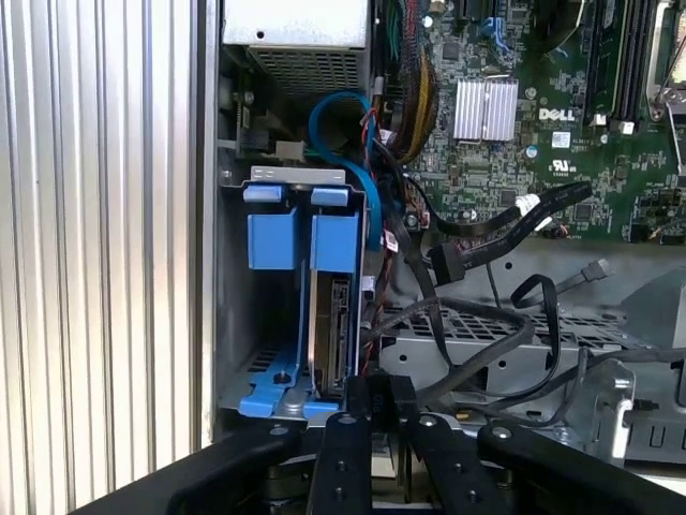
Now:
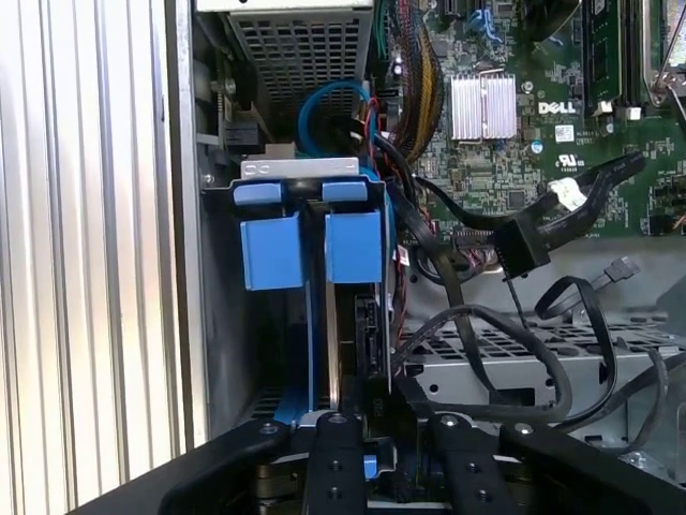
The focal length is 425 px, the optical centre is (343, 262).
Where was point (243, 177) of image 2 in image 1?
[252, 179]
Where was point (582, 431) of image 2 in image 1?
[525, 407]
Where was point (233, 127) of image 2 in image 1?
[248, 132]
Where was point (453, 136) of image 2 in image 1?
[455, 135]
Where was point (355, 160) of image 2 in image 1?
[342, 171]
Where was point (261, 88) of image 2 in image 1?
[278, 91]
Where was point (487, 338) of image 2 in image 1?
[462, 319]
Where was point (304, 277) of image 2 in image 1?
[299, 259]
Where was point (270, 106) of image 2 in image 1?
[287, 103]
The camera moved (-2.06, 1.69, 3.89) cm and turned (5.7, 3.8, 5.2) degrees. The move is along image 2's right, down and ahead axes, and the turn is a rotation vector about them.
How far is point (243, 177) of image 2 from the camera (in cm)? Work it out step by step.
In image 1: (252, 179)
Lens distortion: small
Corrected for the turn = (252, 179) rotated by (-5.7, -3.8, -5.2) degrees = (218, 231)
Shift in y = 231 − 177 = 54 px
Pixels from centre = 231 − 262 = -31 px
Depth = (focal length × move down − pixels from centre × move ahead) / shift = (425 × 1.69 − (-31) × 3.89) / 54 = (718.25 − (-120.59)) / 54 = 838.84 / 54 = 15.5 cm
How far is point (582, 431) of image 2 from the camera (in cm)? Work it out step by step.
In image 1: (525, 407)
Lens distortion: small
Corrected for the turn = (525, 407) rotated by (-5.7, -3.8, -5.2) degrees = (513, 435)
Shift in x = 513 − 582 = -69 px
Pixels from centre = 513 − 343 = 170 px
Depth = (focal length × move right − pixels from centre × move ahead) / shift = (425 × (-2.06) − 170 × 3.89) / (-69) = (-875.5 − 661.3) / (-69) = -1536.8 / (-69) = 22.3 cm
